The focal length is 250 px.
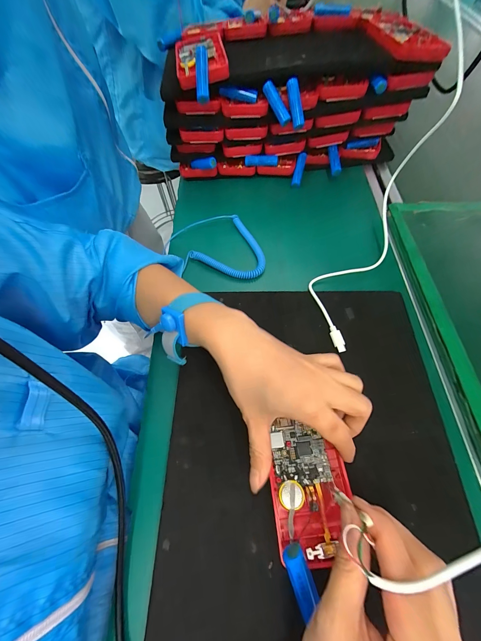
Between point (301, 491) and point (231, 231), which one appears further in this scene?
point (231, 231)

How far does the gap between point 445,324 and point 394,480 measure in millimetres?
167

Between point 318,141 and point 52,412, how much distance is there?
18.31 inches

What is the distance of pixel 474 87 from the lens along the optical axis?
472mm

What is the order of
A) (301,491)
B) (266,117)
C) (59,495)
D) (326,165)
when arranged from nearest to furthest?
(59,495) → (301,491) → (266,117) → (326,165)

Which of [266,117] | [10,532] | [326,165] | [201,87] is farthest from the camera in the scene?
[326,165]

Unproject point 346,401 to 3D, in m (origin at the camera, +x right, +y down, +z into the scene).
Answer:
(0.083, 0.064, 0.198)

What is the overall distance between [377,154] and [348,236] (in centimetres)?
15.8

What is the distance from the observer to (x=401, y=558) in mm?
128

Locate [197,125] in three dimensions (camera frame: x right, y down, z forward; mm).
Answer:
(-59, -269, 349)

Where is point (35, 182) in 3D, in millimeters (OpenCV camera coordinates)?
(-253, -171, 313)

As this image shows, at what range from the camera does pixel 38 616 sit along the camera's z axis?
0.120m

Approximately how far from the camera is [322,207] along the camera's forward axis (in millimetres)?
399

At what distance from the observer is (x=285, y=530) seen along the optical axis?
0.647 feet

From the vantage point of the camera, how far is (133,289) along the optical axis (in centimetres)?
25.7

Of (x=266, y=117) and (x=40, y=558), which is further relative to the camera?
(x=266, y=117)

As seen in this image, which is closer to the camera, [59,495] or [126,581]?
[59,495]

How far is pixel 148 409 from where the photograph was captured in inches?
10.85

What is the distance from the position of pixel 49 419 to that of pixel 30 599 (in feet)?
0.275

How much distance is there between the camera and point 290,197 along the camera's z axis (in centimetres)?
40.5

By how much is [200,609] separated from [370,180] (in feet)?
1.938

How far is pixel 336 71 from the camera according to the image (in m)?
0.328

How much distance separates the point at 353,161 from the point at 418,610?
510 millimetres
